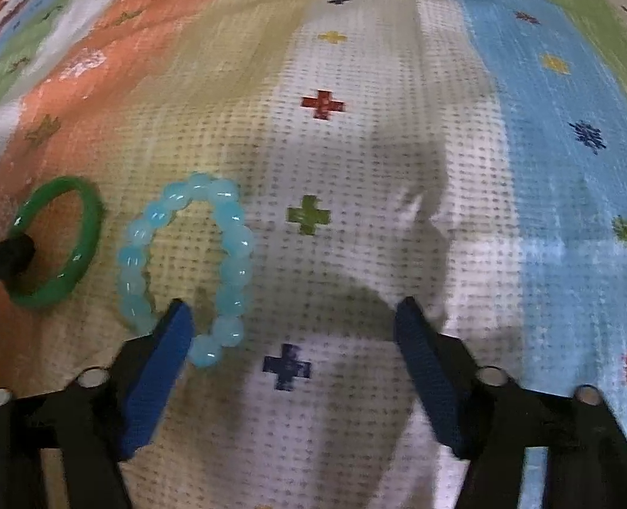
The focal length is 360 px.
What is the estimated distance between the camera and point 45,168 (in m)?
0.167

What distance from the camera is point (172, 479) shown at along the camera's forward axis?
101 millimetres

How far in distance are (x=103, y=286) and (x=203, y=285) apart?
0.157 ft

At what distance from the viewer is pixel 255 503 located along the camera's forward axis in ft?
0.318

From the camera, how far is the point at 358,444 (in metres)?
0.103

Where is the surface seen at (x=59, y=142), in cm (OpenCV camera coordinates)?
(-15.8, -6.6, 17.5)

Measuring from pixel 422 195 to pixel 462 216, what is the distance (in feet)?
0.057

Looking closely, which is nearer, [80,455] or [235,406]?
[80,455]

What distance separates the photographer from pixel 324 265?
0.416 feet

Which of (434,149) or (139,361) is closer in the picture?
(139,361)

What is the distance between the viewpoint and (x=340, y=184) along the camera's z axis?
138 millimetres

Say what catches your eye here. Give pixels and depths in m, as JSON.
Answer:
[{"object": "patterned cloth", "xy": [477, 128], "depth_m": 0.142}]

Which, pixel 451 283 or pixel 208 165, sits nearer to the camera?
pixel 451 283

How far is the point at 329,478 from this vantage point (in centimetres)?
9.9

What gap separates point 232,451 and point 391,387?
0.056 metres

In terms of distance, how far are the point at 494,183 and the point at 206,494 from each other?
158 millimetres

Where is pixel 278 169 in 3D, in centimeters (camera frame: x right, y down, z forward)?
(-1.4, -3.5, 14.4)

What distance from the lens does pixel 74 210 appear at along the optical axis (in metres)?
0.152
